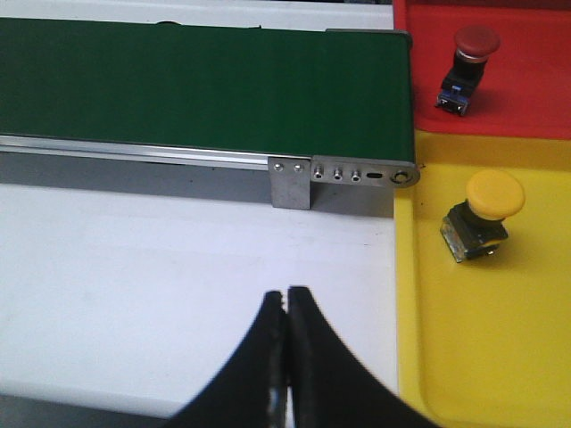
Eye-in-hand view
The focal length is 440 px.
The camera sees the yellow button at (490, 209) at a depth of 29.2 cm.
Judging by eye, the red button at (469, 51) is 37.9 cm from the camera.
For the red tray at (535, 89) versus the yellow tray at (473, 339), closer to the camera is the yellow tray.
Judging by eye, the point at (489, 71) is 47.2 cm from the camera.
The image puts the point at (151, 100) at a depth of 37.0 cm.
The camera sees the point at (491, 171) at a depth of 30.5 cm.
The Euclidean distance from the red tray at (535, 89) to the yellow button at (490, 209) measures 23.5 cm.
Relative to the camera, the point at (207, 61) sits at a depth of 39.4 cm.
